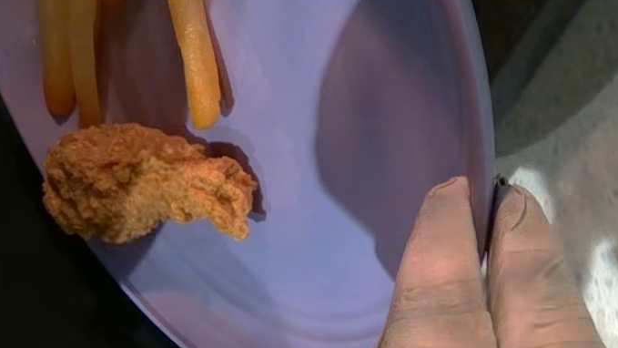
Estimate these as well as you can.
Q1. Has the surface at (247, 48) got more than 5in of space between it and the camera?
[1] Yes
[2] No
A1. [1] Yes

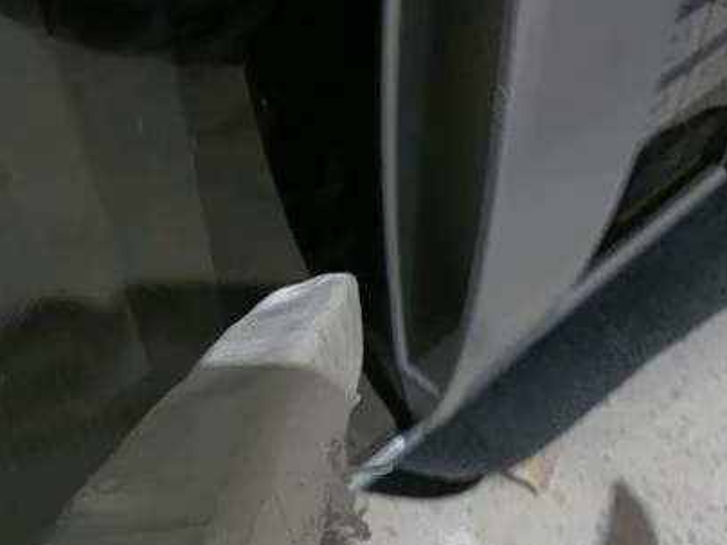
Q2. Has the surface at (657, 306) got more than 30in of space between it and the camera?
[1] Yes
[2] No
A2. [2] No

